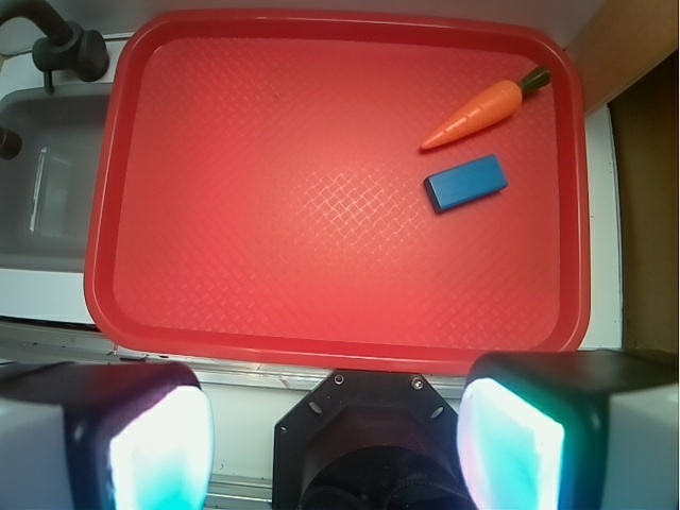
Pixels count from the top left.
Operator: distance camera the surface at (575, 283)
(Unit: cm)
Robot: approximately 27.7 cm
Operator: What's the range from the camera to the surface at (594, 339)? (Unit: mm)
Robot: approximately 286 mm
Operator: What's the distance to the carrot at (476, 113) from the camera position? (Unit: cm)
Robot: approximately 28.5 cm
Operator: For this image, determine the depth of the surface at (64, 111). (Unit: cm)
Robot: approximately 31.4 cm
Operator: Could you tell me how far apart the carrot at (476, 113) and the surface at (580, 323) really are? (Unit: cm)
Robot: approximately 19.2 cm
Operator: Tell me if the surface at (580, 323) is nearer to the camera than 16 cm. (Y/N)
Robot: N
